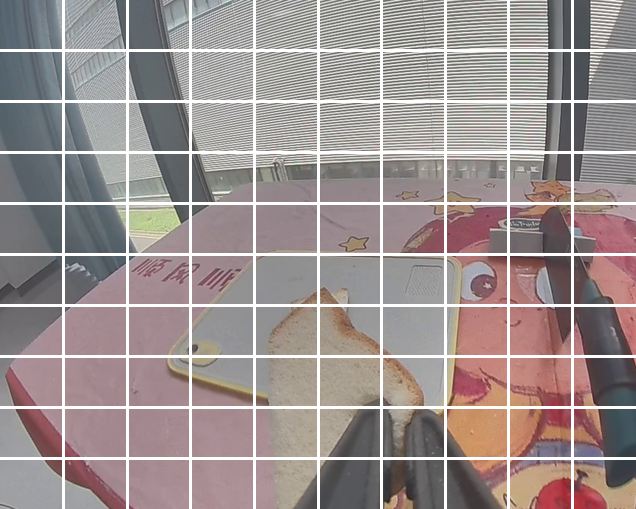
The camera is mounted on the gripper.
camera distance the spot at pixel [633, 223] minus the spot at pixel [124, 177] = -1.526 meters
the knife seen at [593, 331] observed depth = 0.135 meters
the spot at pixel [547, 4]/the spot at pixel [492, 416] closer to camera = the spot at pixel [492, 416]
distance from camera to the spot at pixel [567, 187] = 0.407 meters
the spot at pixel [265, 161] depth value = 1.273 meters
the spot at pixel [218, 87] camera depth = 1.189 meters
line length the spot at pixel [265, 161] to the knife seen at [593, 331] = 1.265 meters
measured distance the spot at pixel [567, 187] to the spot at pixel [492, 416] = 0.430 meters
